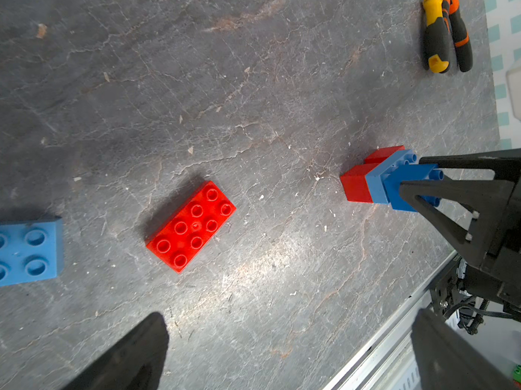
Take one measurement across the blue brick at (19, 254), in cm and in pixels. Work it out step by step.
True size ~ 3.3 cm
Endpoints: (16, 222), (22, 282)
Size in the image = sqrt((22 - 16)**2 + (282 - 222)**2) = 60 px
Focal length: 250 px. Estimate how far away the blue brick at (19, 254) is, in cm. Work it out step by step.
Distance from the camera = focal length * true size / size in the image = 250 * 3.3 / 60 = 13.8 cm
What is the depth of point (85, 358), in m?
0.174
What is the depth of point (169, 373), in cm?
20.3
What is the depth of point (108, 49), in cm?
18.0
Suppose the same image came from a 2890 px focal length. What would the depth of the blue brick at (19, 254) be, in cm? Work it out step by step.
Distance from the camera = focal length * true size / size in the image = 2890 * 3.3 / 60 = 158.9 cm
